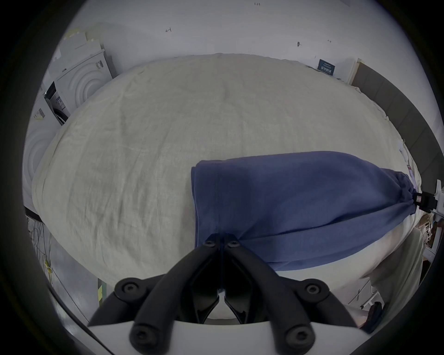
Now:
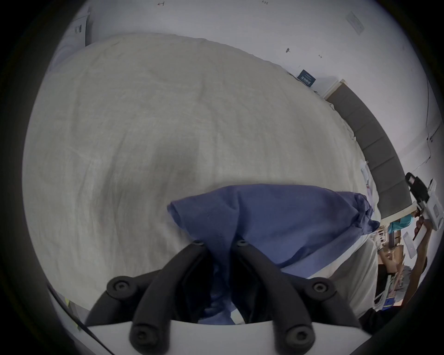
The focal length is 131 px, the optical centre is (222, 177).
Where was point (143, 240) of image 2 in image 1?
[179, 202]
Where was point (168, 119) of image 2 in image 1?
[201, 117]
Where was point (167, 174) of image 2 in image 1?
[203, 153]
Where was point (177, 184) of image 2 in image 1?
[211, 159]
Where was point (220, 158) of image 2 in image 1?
[247, 138]
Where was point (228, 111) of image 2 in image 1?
[250, 104]
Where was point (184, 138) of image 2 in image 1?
[215, 127]
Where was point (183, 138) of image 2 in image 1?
[214, 127]
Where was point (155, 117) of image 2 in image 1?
[190, 117]
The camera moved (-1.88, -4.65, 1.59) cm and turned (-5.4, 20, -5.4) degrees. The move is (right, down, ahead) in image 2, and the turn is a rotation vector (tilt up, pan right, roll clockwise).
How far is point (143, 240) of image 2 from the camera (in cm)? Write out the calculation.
Match in image 1: (179, 202)
Lens distortion: too large to triangulate
Depth ≈ 9.2 cm
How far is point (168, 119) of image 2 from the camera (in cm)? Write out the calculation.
Match in image 1: (201, 117)
Lens distortion: too large to triangulate
Depth ≈ 14.9 cm
